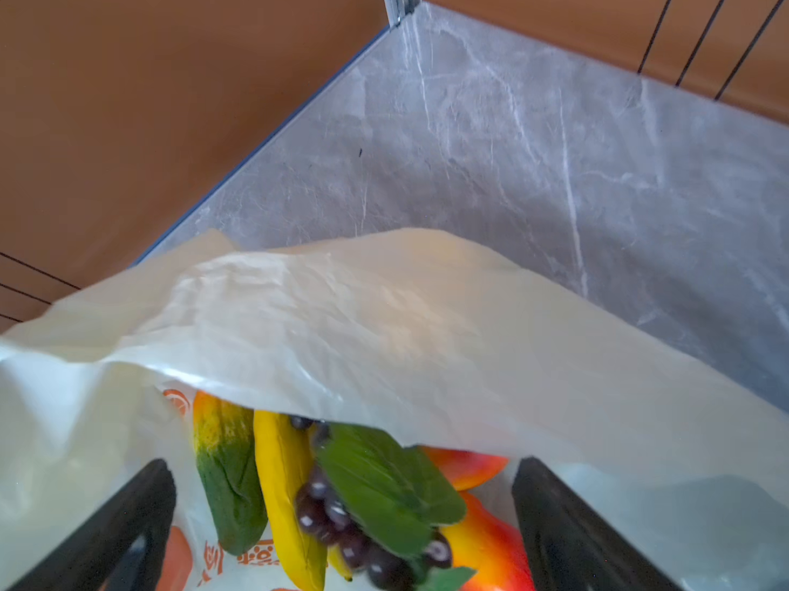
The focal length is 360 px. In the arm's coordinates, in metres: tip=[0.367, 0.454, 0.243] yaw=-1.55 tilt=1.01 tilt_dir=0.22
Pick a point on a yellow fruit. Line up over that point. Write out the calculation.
Yellow fruit: at (283, 449)
Where the gripper would land: (429, 483)
Error right in the picture ≈ -0.091 m
Error up in the picture ≈ 0.020 m
Picture right, in the arm's axes = (cos(yaw), sin(yaw)) = (cos(-1.55), sin(-1.55)) = (0.021, -1.000)
Picture up, in the arm's axes = (-sin(yaw), cos(yaw)) = (1.000, 0.021)
Move = error right * picture right + error up * picture up = -0.091 * (0.021, -1.000) + 0.020 * (1.000, 0.021) = (0.018, 0.091) m
Target = tip + move = (0.367, 0.454) + (0.018, 0.091) = (0.385, 0.545) m
Length of the move = sqrt(0.018^2 + 0.091^2) = 0.093 m
Lined up before the move (within 0.02 m)? 0.093 >= 0.02, so no
